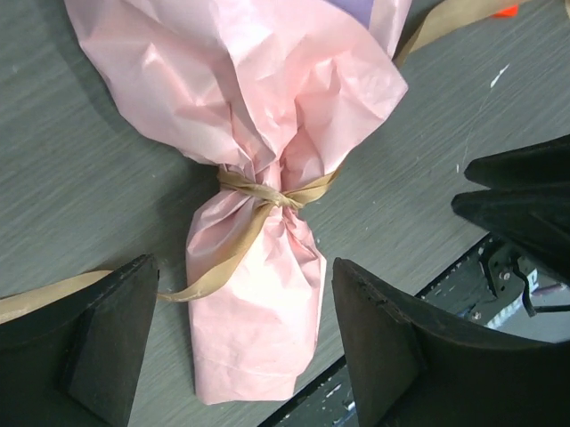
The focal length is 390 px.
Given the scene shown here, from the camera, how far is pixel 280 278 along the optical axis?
0.25m

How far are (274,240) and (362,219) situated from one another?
129 millimetres

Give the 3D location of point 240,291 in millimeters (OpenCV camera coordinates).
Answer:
(-28, 49, 238)

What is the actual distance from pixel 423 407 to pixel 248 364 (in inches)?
8.76

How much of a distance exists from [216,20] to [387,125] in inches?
7.92

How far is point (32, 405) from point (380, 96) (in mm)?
221

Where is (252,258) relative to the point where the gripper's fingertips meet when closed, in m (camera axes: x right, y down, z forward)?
(-0.003, 0.009, 0.086)

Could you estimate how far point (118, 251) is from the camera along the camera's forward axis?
0.25m

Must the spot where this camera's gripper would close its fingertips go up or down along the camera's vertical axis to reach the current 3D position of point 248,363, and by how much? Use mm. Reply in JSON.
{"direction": "down", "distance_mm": 90}

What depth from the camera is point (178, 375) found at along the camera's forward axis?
301 mm

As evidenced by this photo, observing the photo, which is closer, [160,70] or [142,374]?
[160,70]

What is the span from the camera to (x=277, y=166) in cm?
22.9

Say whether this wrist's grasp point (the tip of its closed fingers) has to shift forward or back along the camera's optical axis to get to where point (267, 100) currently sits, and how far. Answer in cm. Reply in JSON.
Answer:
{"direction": "forward", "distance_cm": 5.1}

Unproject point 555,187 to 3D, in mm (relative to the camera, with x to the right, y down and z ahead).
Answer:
(130, -13, 197)

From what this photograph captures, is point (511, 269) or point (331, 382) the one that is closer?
point (331, 382)

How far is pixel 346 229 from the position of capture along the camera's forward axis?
0.34 m

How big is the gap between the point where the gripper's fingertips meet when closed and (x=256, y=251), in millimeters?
86

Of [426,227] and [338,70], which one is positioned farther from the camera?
[426,227]

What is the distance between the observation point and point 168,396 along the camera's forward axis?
0.992 feet

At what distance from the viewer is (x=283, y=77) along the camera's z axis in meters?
0.20

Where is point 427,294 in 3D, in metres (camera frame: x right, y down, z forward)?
(0.147, 0.085, 0.415)

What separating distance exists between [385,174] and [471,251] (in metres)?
0.16

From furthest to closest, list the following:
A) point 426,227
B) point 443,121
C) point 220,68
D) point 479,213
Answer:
point 426,227
point 443,121
point 479,213
point 220,68

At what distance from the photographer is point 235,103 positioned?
7.78 inches

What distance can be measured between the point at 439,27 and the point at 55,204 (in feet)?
1.03

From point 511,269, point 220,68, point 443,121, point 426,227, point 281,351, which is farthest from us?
point 511,269

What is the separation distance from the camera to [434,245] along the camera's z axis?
0.40m
